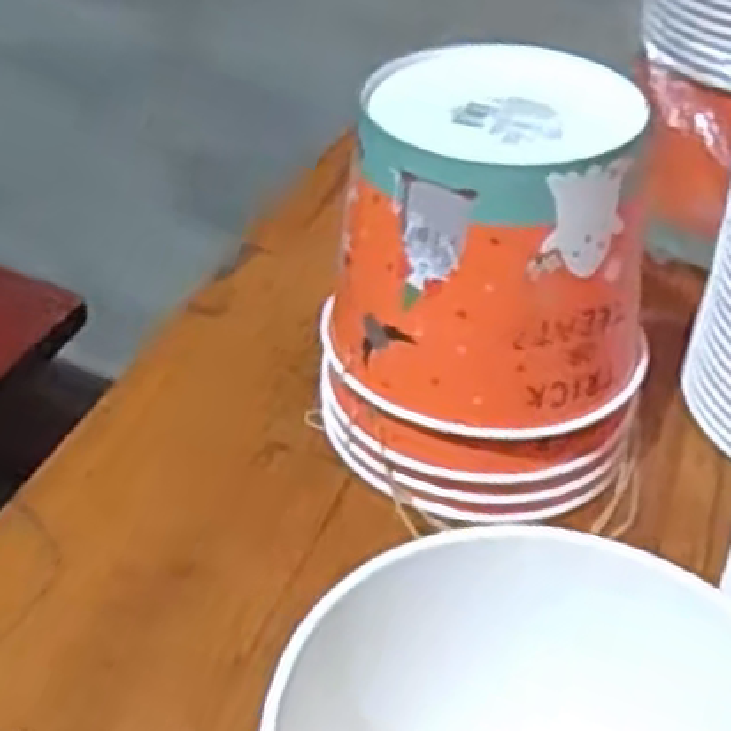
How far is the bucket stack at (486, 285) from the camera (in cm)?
58.9
